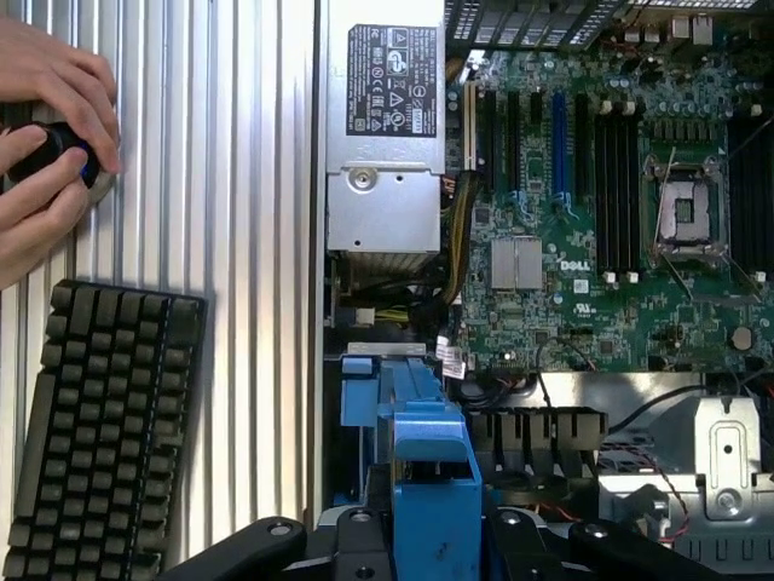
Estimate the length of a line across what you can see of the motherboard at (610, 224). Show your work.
Real span ≈ 28.7 cm
Opposite edges: (610, 46), (610, 370)
Span in pixels = 370 - 46 = 324 px
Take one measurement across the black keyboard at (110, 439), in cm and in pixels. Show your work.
Real span ≈ 11.8 cm
Opposite edges: (29, 426), (181, 452)
Span in pixels = √((181 - 29)² + (452 - 426)²) = 154 px
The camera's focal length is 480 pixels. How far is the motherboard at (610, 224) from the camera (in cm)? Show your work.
Distance from the camera = focal length · real span / span in pixels = 480 · 28.7 / 324 = 42.5 cm
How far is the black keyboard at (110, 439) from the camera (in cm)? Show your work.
Distance from the camera = focal length · real span / span in pixels = 480 · 11.8 / 154 = 36.8 cm
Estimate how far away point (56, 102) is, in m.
0.36
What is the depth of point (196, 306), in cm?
39.0
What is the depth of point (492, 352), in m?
0.41
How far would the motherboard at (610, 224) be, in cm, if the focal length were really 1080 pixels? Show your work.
Distance from the camera = focal length · real span / span in pixels = 1080 · 28.7 / 324 = 95.7 cm
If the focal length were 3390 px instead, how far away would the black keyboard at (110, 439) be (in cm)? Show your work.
Distance from the camera = focal length · real span / span in pixels = 3390 · 11.8 / 154 = 259.8 cm
